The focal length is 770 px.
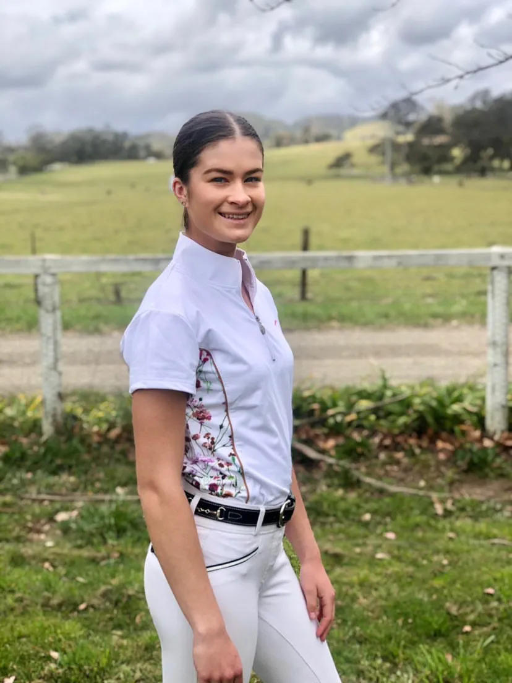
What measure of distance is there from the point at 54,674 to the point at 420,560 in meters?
1.88

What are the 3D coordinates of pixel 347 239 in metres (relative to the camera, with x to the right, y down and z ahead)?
(1.63, -1.83, 13.72)

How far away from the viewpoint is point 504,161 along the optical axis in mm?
11547

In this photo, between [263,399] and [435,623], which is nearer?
[263,399]

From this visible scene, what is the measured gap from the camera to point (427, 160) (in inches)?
481

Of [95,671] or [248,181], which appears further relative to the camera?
[95,671]

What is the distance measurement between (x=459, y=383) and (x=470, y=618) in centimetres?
288

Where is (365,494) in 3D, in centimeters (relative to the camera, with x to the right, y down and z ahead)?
(67, 93, 468)

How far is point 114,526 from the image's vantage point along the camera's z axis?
13.7ft

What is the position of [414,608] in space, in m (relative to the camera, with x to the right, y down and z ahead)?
(0.70, 1.18, 3.39)

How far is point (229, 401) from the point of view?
1.53 meters

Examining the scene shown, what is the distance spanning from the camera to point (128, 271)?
532cm

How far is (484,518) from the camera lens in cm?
440

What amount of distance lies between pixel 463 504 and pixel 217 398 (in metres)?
3.39

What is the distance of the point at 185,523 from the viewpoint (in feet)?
4.72

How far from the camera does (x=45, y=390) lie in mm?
5266

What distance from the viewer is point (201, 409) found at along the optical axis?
5.03ft

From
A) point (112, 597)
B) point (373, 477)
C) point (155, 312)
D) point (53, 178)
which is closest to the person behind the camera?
point (155, 312)

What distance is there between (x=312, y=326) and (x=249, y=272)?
21.1 feet

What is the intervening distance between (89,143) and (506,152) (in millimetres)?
6079

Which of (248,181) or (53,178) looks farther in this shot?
(53,178)

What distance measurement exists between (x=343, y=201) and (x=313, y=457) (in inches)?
379

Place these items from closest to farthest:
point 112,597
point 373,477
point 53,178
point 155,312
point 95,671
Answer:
point 155,312
point 95,671
point 112,597
point 373,477
point 53,178
